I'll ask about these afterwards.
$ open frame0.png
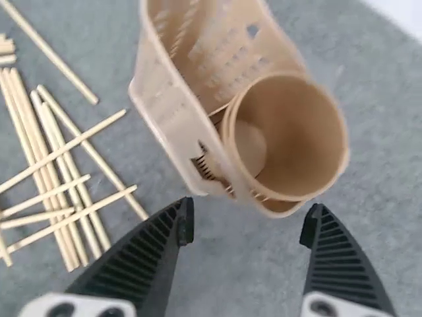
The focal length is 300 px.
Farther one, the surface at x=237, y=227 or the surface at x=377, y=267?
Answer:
The surface at x=377, y=267
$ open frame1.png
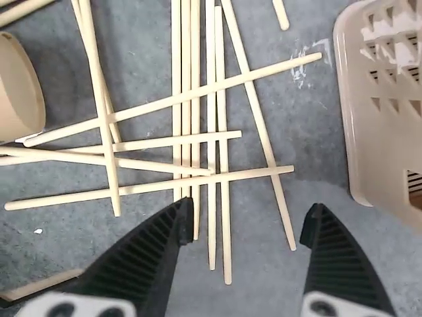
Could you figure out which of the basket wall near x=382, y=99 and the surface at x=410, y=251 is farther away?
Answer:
The surface at x=410, y=251
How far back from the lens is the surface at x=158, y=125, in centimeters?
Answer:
~20.0 centimeters
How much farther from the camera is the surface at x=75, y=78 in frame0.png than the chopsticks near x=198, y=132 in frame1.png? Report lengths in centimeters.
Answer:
8.6 centimeters
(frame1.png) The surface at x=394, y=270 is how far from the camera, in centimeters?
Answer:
~25.2 centimeters
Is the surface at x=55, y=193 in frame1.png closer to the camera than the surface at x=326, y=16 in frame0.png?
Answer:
Yes
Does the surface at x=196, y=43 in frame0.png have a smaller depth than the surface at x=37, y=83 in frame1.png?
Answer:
No
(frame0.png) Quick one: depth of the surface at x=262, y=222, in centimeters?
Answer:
~34.7 centimeters
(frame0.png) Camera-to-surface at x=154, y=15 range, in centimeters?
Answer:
~17.7 centimeters
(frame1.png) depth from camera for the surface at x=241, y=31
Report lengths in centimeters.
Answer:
~19.2 centimeters
